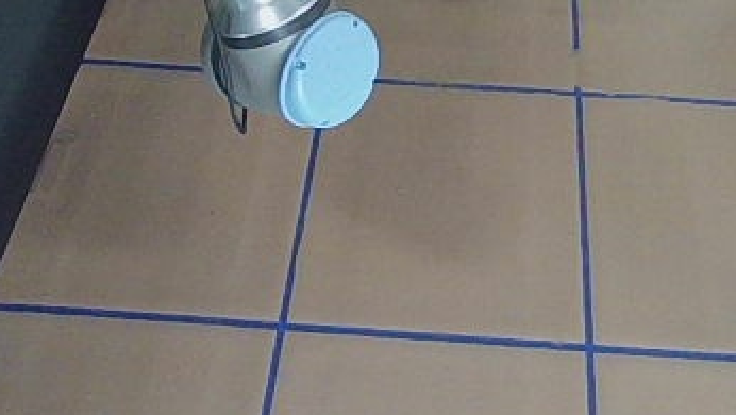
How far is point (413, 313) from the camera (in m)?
1.032
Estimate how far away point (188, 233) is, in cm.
110.0
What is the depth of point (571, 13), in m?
1.339
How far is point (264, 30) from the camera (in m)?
0.725
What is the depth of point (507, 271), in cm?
106.7
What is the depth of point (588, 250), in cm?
108.7
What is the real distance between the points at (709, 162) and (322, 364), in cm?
62.6
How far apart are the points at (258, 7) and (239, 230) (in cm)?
47.0
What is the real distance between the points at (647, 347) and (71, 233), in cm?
79.7
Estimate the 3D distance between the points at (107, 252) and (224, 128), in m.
0.241
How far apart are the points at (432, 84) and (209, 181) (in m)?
0.372
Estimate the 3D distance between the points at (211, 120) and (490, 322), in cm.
52.2
